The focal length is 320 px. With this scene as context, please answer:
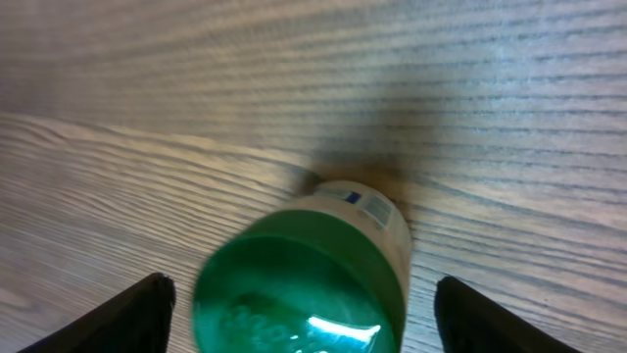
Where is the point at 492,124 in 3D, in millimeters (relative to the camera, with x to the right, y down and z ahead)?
(81, -23, 140)

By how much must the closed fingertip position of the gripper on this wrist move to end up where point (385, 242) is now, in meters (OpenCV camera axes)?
(0.026, -0.012, 0.015)

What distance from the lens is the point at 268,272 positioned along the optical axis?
8.7 centimetres

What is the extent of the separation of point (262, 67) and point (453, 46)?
0.312 feet

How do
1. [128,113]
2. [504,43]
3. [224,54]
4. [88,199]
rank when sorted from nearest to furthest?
1. [504,43]
2. [224,54]
3. [128,113]
4. [88,199]

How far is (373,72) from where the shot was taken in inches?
6.04

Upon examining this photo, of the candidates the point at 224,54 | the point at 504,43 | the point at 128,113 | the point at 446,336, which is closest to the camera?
the point at 446,336

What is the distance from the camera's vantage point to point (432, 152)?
0.493ft

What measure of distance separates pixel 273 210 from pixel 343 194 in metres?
0.061

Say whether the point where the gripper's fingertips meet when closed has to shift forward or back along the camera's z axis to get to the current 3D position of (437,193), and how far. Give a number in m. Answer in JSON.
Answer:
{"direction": "forward", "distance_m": 0.057}

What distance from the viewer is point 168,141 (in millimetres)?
199

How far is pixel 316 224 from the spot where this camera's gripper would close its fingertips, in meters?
0.020

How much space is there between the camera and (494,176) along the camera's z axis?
0.470ft

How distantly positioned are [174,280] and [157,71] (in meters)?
0.137

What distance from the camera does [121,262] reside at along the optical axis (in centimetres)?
23.0

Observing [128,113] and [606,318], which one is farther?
[128,113]

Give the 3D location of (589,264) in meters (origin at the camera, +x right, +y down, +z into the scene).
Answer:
(0.121, 0.039, 0.136)

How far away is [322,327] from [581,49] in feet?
0.476

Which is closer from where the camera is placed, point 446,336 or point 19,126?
point 446,336

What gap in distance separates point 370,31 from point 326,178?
75 millimetres

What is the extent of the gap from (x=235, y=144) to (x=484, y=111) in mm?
129

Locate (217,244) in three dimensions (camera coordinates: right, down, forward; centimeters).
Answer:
(-5.9, 4.4, 19.9)

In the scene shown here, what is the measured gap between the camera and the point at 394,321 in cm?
8.7

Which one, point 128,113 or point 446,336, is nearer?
point 446,336

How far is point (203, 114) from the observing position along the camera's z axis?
7.41 inches

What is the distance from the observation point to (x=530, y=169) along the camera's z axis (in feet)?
0.453

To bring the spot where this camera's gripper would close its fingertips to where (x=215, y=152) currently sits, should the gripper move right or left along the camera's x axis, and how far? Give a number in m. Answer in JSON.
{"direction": "left", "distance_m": 0.057}
